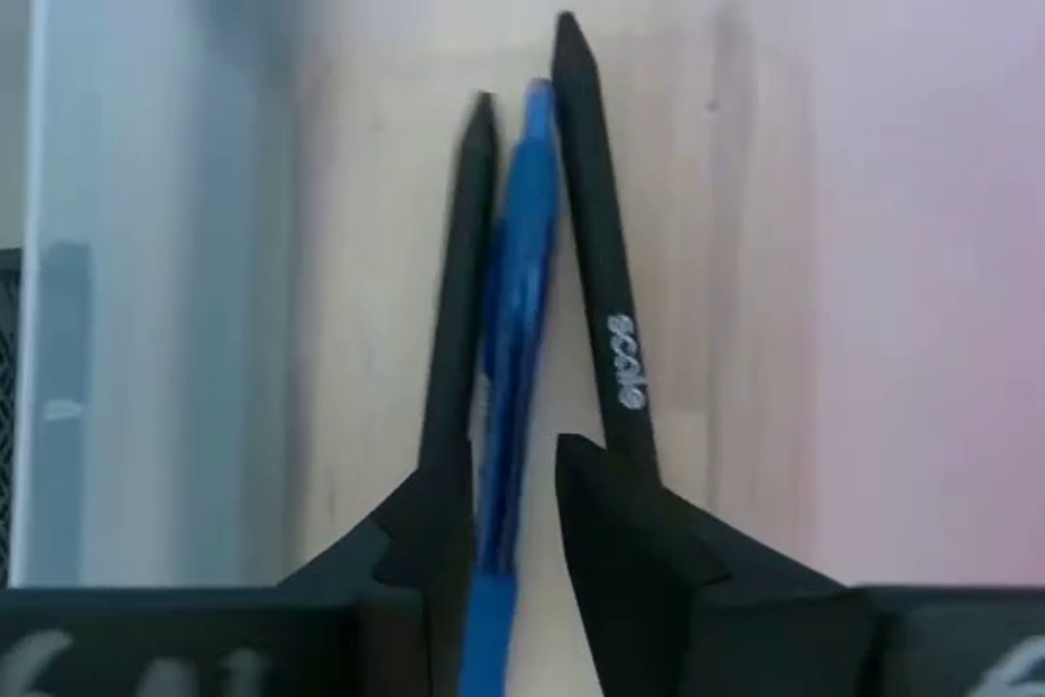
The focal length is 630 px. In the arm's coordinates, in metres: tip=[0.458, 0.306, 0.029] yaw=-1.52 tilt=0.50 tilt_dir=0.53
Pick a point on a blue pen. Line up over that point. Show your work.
Blue pen: at (509, 332)
Going straight down, the gripper lands at: (520, 459)
Offset right in the image ≈ -0.001 m
Offset up in the image ≈ 0.025 m
Image right, in the arm's axes = (cos(yaw), sin(yaw)) = (cos(-1.52), sin(-1.52)) = (0.051, -0.999)
Image up, in the arm's axes = (-sin(yaw), cos(yaw)) = (0.999, 0.051)
Move = offset right * image right + offset up * image up = -0.001 * (0.051, -0.999) + 0.025 * (0.999, 0.051) = (0.025, 0.002) m
Target = tip + move = (0.458, 0.306) + (0.025, 0.002) = (0.483, 0.308) m
Length of the move = sqrt(0.025^2 + 0.002^2) = 0.025 m
Lined up already (within 0.02 m)? 0.025 >= 0.02, so no
